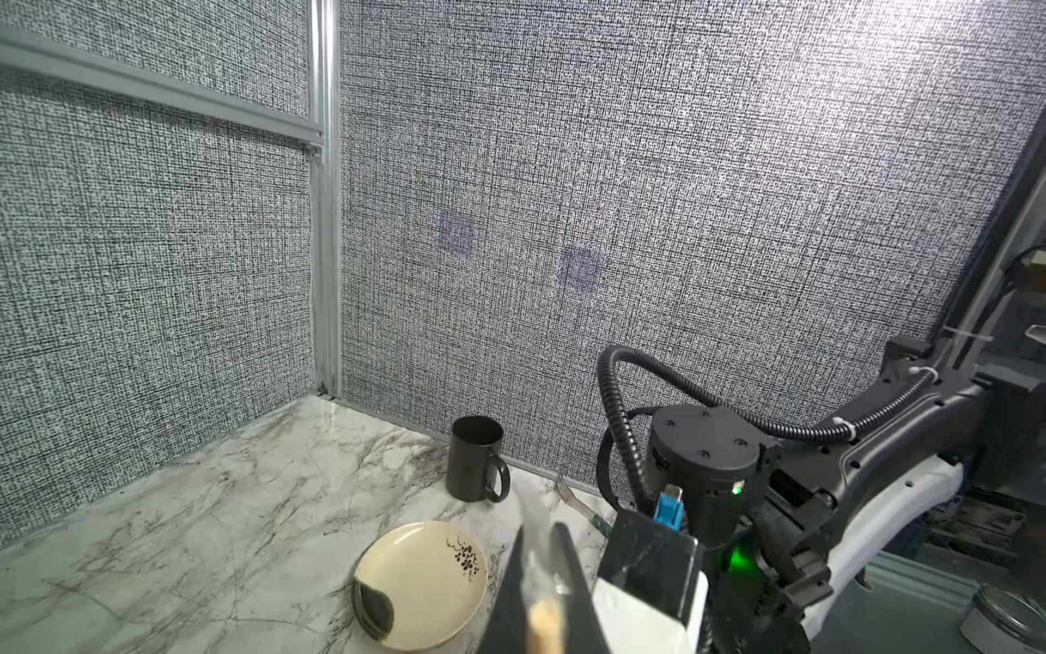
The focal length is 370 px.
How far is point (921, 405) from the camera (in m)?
0.286
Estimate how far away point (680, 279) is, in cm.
57.5
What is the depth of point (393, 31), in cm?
60.3
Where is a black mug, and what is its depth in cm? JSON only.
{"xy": [477, 432], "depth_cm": 58.3}
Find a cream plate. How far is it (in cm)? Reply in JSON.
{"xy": [423, 566], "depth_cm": 43.8}
